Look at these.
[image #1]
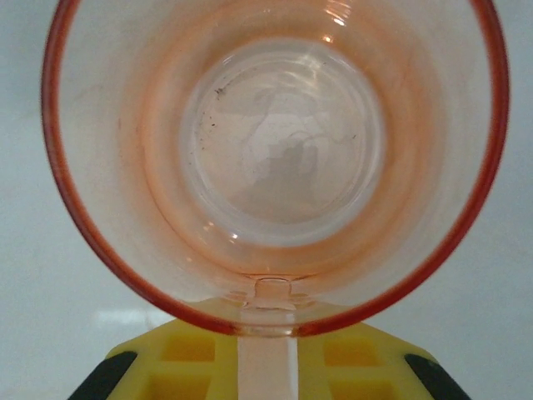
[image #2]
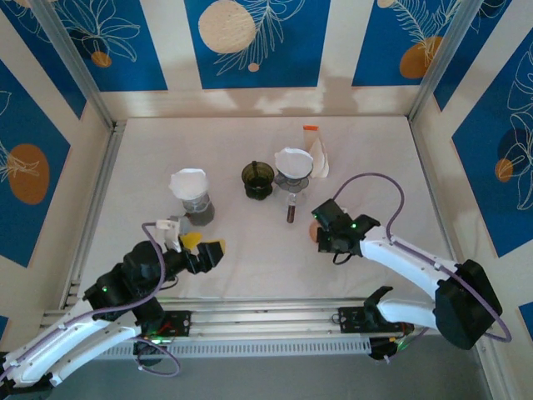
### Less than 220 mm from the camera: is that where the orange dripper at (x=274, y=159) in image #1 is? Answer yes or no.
Yes.

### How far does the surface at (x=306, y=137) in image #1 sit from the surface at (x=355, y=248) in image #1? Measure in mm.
51

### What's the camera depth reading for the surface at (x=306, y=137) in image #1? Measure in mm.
135

